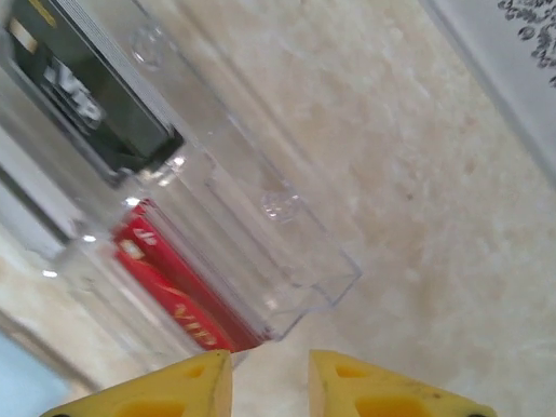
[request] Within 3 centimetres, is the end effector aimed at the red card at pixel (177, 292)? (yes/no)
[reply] No
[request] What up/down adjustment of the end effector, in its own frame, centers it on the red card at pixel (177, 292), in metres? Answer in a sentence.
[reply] The up/down offset of the red card at pixel (177, 292) from the tool axis, in gripper coordinates, is 0.059 metres down.
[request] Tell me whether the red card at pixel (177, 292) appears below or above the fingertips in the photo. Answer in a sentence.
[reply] In the photo, the red card at pixel (177, 292) is above the fingertips.
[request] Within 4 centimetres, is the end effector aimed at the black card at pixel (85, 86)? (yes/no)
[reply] No
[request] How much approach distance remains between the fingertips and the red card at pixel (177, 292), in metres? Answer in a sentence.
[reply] Along the tool axis, the red card at pixel (177, 292) sits beyond the tool tip by 0.107 metres.
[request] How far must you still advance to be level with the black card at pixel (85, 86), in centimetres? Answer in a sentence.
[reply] Projected onto the approach axis, the distance from the fingertips to the black card at pixel (85, 86) comes to 12.0 centimetres.
